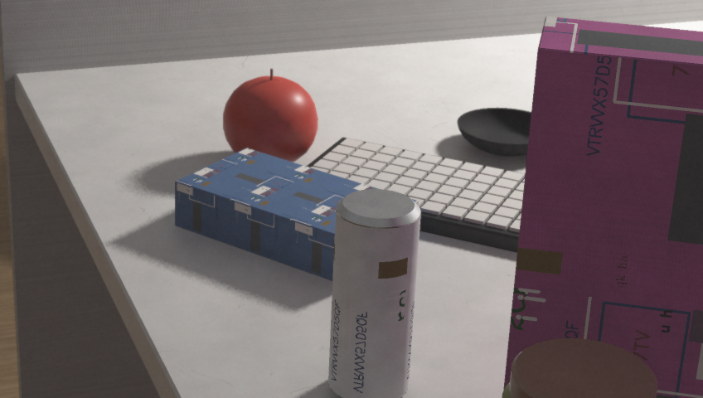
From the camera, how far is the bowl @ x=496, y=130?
1.405 m
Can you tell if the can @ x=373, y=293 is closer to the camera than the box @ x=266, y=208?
Yes
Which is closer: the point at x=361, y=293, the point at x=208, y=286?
The point at x=361, y=293
